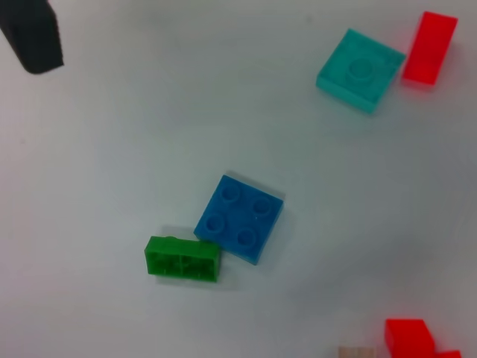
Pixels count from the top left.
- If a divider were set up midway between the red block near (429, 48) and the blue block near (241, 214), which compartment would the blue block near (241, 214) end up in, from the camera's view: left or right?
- left
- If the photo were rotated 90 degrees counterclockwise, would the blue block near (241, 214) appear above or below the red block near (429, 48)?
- below
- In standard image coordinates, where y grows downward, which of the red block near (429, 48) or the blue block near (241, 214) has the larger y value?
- the blue block
